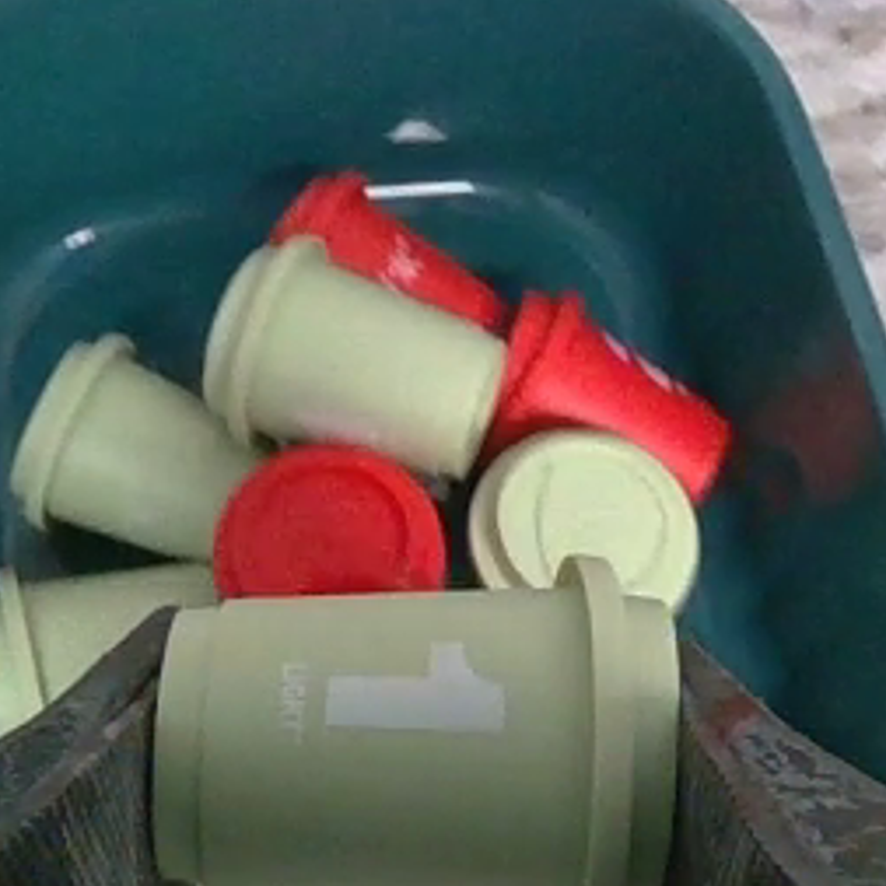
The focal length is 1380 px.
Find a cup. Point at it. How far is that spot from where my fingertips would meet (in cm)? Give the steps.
Where the fingertips would meet: pixel (379, 643), depth ≈ 15.0 cm
Cup: pixel (316, 351), depth ≈ 21.8 cm
Ahead = object depth - fingertip depth = 21.8 - 15.0 = 6.8 cm
Right of the fingertips ≈ -1.3 cm
Down from the fingertips ≈ -3.8 cm
Total distance = √(ahead² + right² + down²) = √(6.8² + (-1.3)² + (-3.8)²) = 7.9 cm
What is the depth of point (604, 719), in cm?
10.9
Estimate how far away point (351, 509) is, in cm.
21.4
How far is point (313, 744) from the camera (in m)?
0.11
